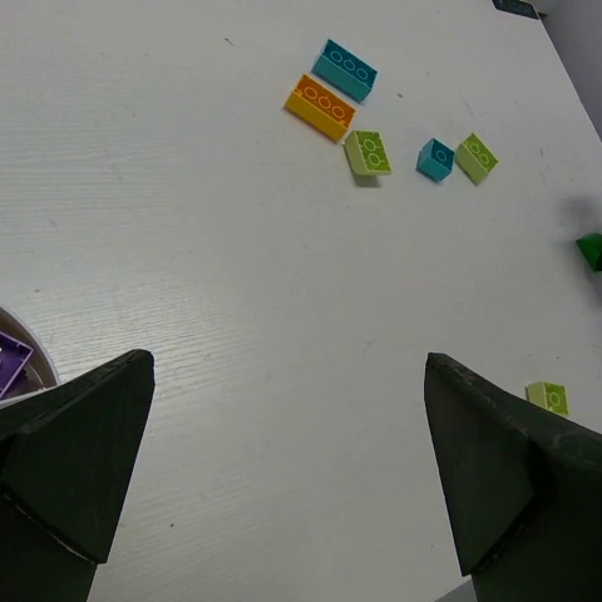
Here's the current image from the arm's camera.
Need the farther of the orange-yellow brick at [311, 100] and the green brick at [477, 162] from the camera.
The green brick
Before the grasp: does the green brick at [477, 162] fit within a 60 millimetres grip aperture?
Yes
how wide the orange-yellow brick at [311, 100] is? A rough figure will do. Don't use digits.
Forty millimetres
Give an estimate of the distance between the green brick at [477, 162] and the orange-yellow brick at [311, 100]. A rough figure will do. Don't use digits.
Two hundred eight millimetres
The orange-yellow brick at [311, 100] — real length? A rough figure will do. Don't use digits.
Sixty-two millimetres
